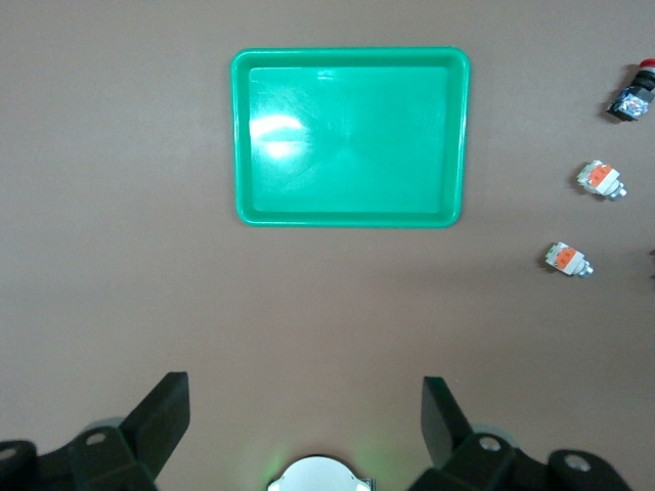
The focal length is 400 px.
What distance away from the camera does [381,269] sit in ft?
2.098

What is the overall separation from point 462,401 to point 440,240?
28.9 cm

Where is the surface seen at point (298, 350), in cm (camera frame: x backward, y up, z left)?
(-67.5, -17.1, 5.5)

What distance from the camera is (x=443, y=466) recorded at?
0.094 m

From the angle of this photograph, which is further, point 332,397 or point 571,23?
point 332,397

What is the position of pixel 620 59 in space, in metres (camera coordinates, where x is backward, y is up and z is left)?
(-0.560, 0.270, -0.412)

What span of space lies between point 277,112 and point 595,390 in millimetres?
698

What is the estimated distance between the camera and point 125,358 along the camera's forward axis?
0.690 m

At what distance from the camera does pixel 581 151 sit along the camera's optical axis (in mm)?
589

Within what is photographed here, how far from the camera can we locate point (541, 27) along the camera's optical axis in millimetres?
555

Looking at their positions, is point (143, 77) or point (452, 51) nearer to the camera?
point (452, 51)

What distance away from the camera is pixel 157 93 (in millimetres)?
593

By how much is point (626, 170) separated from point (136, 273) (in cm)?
78.8

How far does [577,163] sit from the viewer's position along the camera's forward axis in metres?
0.594

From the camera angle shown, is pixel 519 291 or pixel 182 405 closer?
pixel 182 405

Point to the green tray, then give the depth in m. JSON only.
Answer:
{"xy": [349, 217], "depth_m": 0.613}

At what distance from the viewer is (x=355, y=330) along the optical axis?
2.179 ft

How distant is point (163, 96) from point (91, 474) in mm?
610
